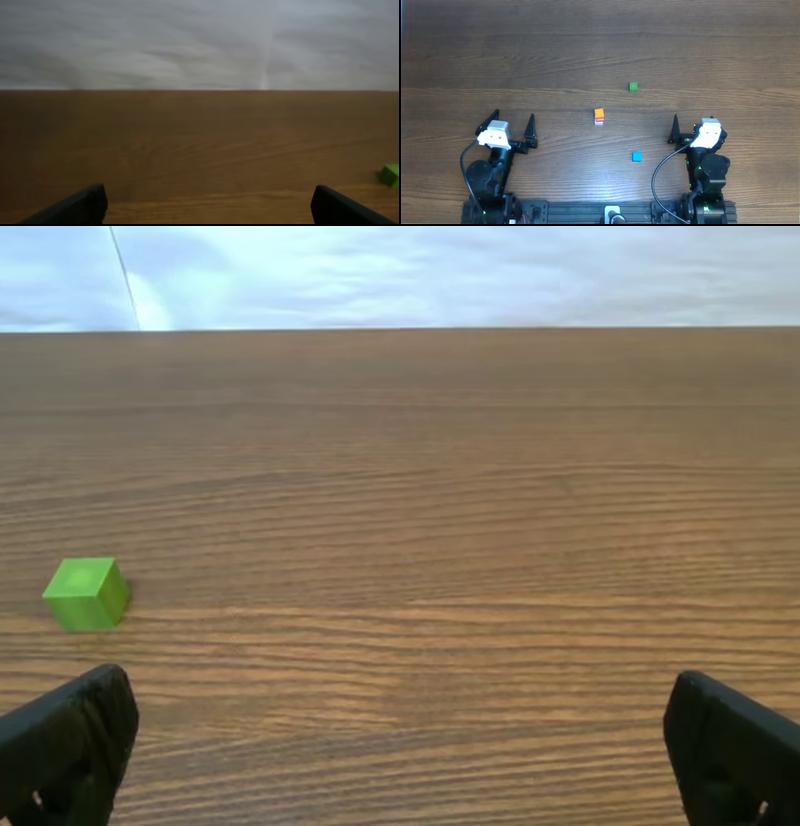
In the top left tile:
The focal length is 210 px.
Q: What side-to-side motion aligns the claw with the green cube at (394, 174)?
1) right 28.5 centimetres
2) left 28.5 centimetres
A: 1) right 28.5 centimetres
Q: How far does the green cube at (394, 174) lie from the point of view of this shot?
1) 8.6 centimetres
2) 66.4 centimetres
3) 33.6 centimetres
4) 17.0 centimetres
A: 3) 33.6 centimetres
